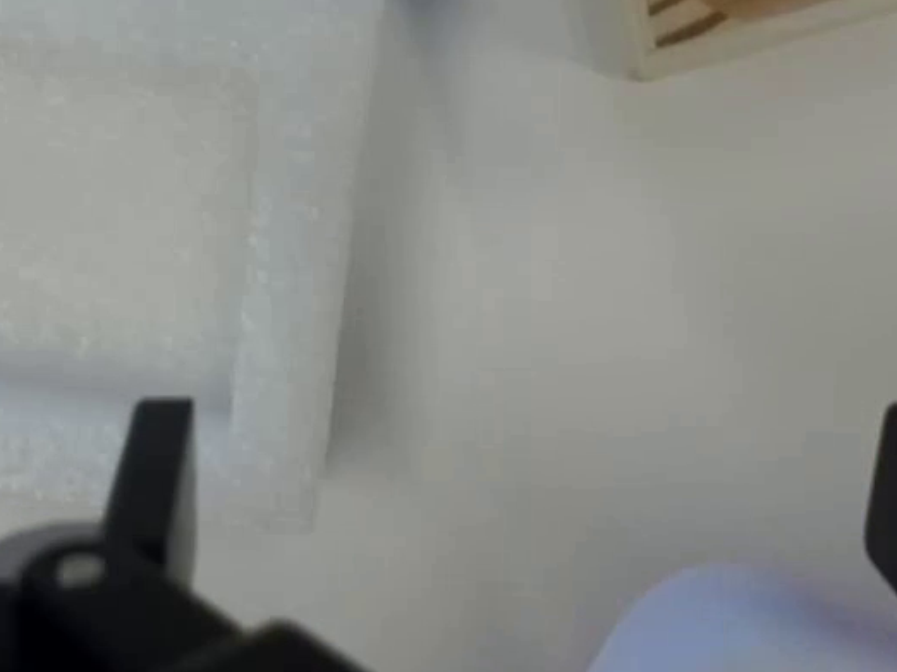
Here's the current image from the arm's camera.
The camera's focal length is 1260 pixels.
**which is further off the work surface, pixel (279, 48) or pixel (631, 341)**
Pixel (279, 48)

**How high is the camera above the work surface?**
About 10.7 in

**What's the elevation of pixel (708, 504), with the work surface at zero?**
About 0.0 in

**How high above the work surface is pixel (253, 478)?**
About 1.1 in

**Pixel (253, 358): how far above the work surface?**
About 1.1 in

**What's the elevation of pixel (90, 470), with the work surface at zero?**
About 1.1 in

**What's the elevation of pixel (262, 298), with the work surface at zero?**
About 1.1 in

